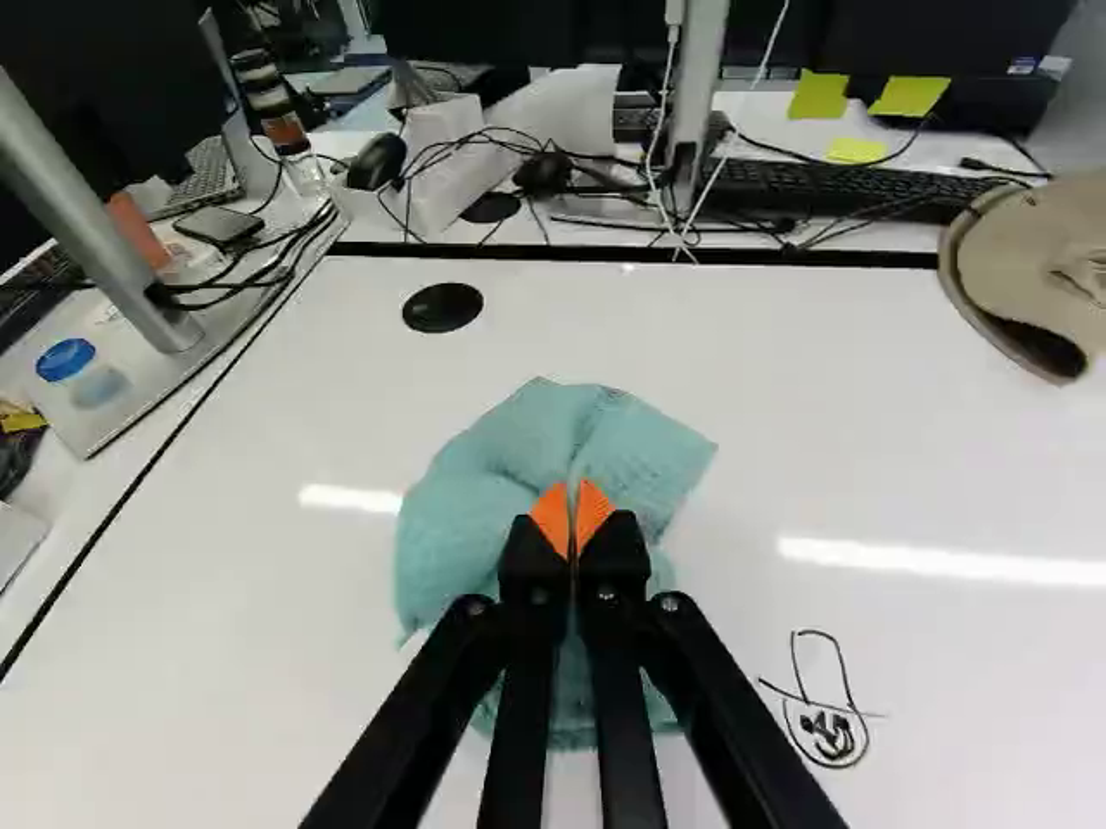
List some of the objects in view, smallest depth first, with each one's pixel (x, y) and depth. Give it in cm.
black computer monitor: [953, 38], 41.6 cm
black computer mouse: [451, 306], 44.3 cm
yellow sticky note: [902, 95], 48.3 cm
black keyboard: [795, 189], 49.7 cm
yellow sticky note: [816, 95], 50.0 cm
black computer mouse: [381, 161], 53.2 cm
black computer mouse: [543, 175], 56.1 cm
clear plastic bottle: [258, 76], 57.9 cm
smartphone: [220, 227], 62.4 cm
yellow sticky note: [851, 151], 63.3 cm
black keyboard: [631, 125], 69.7 cm
laptop: [216, 178], 75.9 cm

